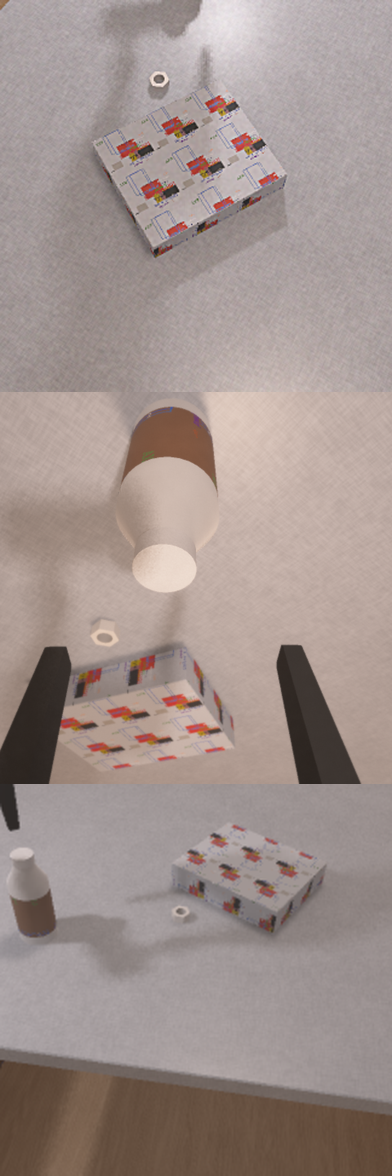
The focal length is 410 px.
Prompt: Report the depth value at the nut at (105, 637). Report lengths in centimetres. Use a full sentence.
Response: The nut at (105, 637) has a depth from the camera of 43.5 cm.

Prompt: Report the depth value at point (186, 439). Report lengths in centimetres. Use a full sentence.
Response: Point (186, 439) has a depth from the camera of 23.2 cm.

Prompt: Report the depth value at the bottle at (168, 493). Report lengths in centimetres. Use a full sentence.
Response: The bottle at (168, 493) has a depth from the camera of 19.9 cm.

